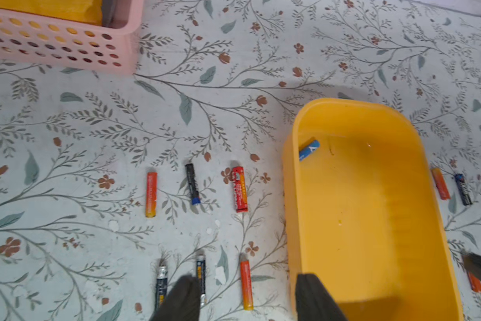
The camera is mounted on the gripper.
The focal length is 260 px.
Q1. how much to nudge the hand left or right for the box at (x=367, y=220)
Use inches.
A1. 5 to the right

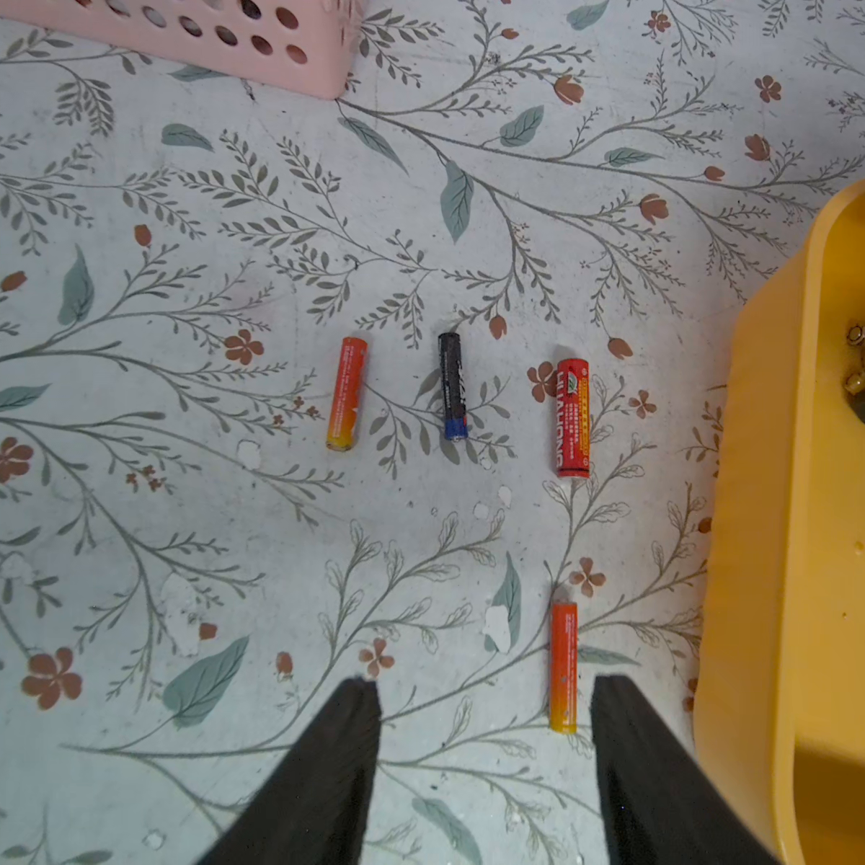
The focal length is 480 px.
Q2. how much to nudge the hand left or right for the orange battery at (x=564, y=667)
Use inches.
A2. 1 to the right

